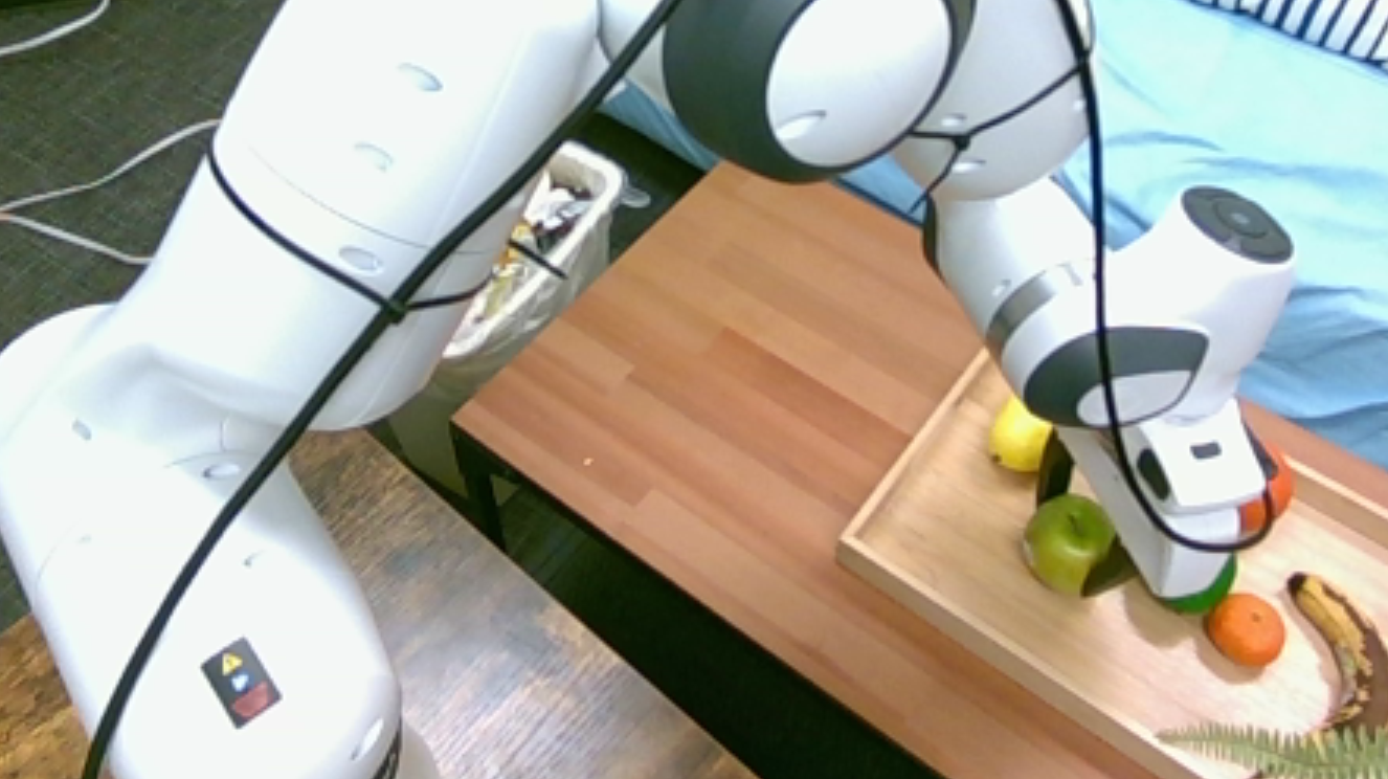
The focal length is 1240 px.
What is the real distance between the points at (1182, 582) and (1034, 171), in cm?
38.5
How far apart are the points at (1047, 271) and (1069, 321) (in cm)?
3.7
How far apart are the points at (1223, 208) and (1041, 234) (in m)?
0.100
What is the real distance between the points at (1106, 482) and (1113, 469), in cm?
1.4
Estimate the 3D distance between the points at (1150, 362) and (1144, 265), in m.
0.056
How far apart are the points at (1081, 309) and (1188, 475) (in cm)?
15.0
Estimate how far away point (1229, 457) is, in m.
0.762
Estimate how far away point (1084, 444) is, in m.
0.879
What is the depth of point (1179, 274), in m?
0.692
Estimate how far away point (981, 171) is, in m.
0.543
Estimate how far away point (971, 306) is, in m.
0.755
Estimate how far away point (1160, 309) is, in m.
0.691
